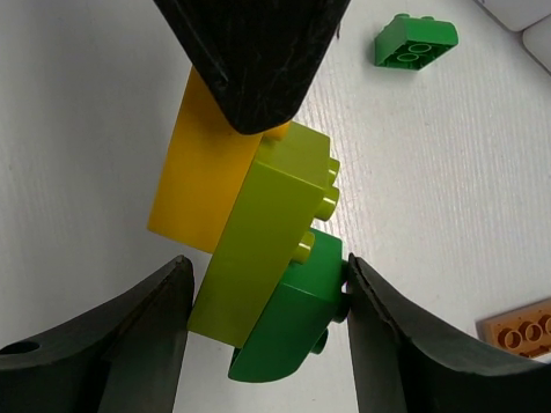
[request] From where this photo was taken, how far away is the loose green brick seen at (414, 43)?
[reply] ~25.9 centimetres
[request] From where this photo was taken, how far away is the flat orange brick seen at (530, 325)?
[reply] ~29.5 centimetres
[request] From where this photo was taken, how far away is the point at (468, 330)?
[reply] ~30.1 centimetres
[request] From where this photo was taken, how far away is the point at (278, 367)?
[reply] ~14.4 centimetres
[request] From where this photo was taken, how far away is the point at (166, 12)?
[reply] ~7.2 centimetres
[request] From where this photo was taken, how far away is the point at (485, 108)?
[reply] ~30.6 centimetres
[request] distance from camera to the point at (117, 85)?
[reply] ~27.0 centimetres
[request] Could you estimate how far the point at (54, 316) is from the camera?
[reply] ~26.2 centimetres
